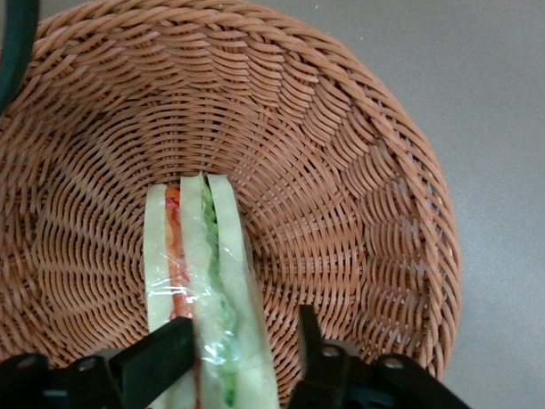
**Depth to the spot at pixel [446, 10], please.
A) 33.0 centimeters
B) 52.6 centimeters
C) 20.7 centimeters
D) 83.8 centimeters**
C

**What's the depth to the sandwich at pixel [202, 269]?
A) 5.7 centimeters
B) 15.7 centimeters
C) 9.5 centimeters
D) 25.9 centimeters**
B

**In this picture, how far from the camera is the spot at pixel [96, 204]?
A) 38.6 centimeters
B) 22.0 centimeters
C) 12.5 centimeters**
B

